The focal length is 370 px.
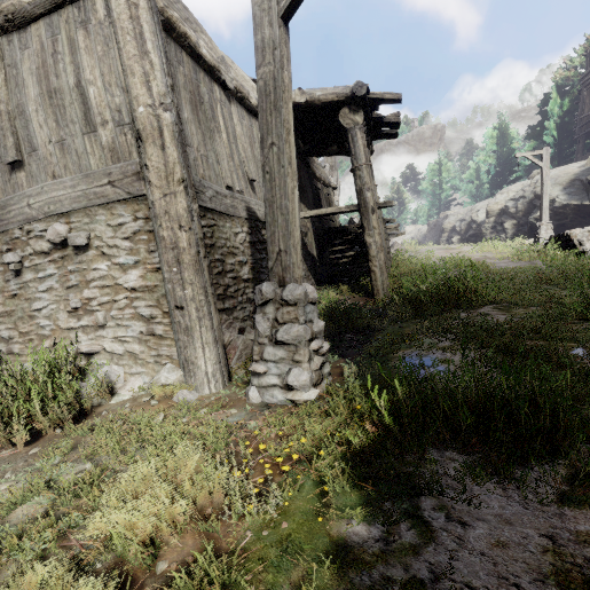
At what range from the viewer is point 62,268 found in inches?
192

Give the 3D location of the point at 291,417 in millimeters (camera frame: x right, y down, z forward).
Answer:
(-39, 1198, 3477)

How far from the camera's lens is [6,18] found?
4.81 metres

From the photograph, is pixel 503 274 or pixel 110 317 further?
pixel 503 274

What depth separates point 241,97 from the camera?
25.3 feet

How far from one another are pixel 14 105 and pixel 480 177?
65.5m

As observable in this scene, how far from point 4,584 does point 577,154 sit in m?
37.0

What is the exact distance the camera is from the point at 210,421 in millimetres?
3382

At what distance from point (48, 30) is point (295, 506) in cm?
612

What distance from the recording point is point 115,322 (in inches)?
183

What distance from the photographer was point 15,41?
4.92 m

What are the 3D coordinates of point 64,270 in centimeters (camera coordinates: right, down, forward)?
(-310, -31, 487)

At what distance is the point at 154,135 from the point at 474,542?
466 centimetres

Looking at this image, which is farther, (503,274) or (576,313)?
(503,274)

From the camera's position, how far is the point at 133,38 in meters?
4.32

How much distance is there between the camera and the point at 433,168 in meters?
57.7

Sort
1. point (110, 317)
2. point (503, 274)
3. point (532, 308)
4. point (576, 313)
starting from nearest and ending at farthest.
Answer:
point (110, 317) → point (576, 313) → point (532, 308) → point (503, 274)

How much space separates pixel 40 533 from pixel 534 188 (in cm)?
3023

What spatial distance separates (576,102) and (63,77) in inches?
1391

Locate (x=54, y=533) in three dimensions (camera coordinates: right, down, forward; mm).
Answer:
(-1569, 1555, 2239)

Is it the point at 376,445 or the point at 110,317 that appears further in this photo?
the point at 110,317

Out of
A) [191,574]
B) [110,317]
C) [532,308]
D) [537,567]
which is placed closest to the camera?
[537,567]

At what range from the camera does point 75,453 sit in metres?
3.20
